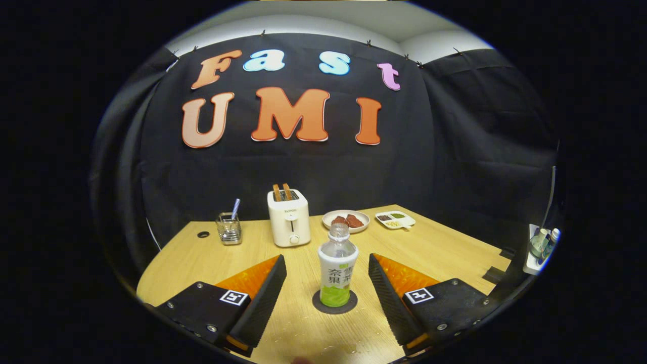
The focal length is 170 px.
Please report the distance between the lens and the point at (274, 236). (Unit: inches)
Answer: 17.2 inches
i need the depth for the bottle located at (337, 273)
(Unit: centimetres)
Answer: 18.6 centimetres
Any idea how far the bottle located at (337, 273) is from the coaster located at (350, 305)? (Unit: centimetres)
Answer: 12.8 centimetres
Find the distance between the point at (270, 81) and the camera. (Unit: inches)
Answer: 21.2 inches
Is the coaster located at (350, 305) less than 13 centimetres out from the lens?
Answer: No
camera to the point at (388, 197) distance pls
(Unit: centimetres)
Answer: 88.0 centimetres
